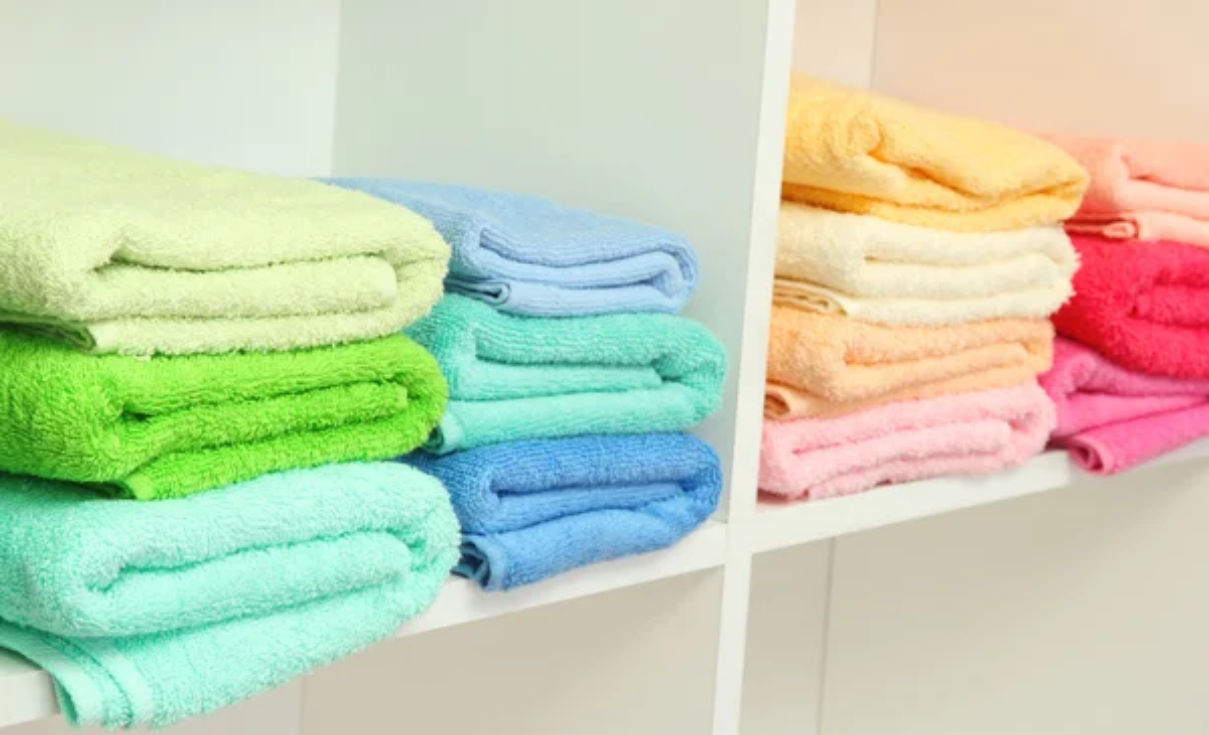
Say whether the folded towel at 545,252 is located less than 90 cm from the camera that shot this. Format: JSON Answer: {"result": false}
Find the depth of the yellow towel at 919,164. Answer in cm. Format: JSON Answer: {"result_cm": 197.0}
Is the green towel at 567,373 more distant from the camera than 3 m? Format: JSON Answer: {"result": false}
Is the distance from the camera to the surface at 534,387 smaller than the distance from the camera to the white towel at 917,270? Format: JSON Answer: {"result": true}
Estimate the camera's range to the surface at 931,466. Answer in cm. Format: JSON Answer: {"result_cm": 210.0}
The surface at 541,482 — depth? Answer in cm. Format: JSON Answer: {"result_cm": 173.5}
